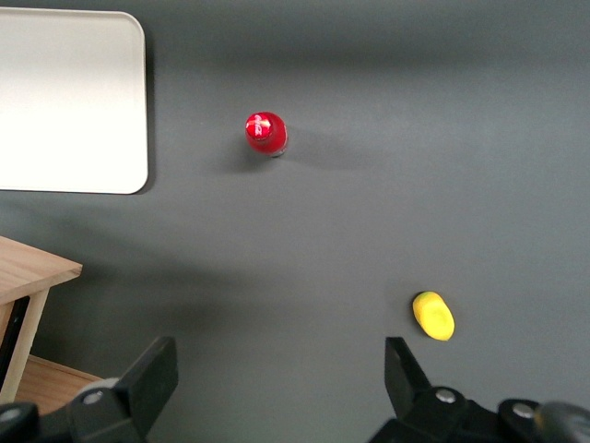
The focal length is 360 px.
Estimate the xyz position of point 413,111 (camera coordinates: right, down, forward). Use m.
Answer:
(0.180, -0.174, 0.556)

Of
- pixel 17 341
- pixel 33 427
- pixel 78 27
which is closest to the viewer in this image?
pixel 33 427

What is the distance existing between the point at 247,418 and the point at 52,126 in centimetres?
58.6

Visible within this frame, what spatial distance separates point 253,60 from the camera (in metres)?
0.546

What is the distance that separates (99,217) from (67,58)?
250 millimetres

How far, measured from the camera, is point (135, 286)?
1.949ft

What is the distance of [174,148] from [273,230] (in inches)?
8.05

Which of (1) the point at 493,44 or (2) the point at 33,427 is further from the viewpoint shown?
(1) the point at 493,44

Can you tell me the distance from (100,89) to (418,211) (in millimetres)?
539

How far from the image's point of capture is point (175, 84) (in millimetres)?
550

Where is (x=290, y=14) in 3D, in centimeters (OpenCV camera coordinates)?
(-1.3, -31.6, 53.7)

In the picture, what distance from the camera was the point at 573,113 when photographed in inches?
21.99

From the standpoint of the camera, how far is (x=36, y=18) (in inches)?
21.13

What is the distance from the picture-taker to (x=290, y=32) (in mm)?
540

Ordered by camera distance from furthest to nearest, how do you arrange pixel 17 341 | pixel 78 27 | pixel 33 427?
pixel 78 27, pixel 17 341, pixel 33 427

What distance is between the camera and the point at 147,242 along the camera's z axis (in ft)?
1.916

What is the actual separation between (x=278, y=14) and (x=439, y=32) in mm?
247

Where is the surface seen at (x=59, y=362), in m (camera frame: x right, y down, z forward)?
(-0.417, 0.244, 0.612)

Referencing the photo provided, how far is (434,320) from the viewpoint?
21.97 inches

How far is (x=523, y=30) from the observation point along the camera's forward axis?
541 mm

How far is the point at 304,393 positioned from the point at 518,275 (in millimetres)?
417

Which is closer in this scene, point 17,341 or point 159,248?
point 17,341
